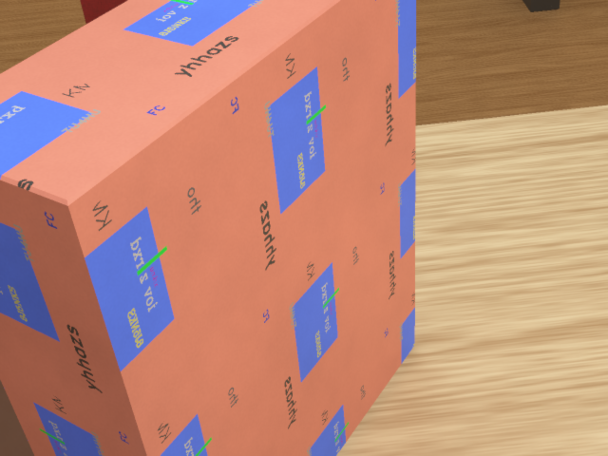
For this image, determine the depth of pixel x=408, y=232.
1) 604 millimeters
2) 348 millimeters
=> 2
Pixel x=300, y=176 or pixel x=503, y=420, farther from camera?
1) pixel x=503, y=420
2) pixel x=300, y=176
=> 1
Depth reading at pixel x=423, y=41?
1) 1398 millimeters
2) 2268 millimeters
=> 2
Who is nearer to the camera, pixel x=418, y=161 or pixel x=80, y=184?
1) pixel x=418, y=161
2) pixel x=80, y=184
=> 2
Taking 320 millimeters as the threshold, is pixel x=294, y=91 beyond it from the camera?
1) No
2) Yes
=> 1
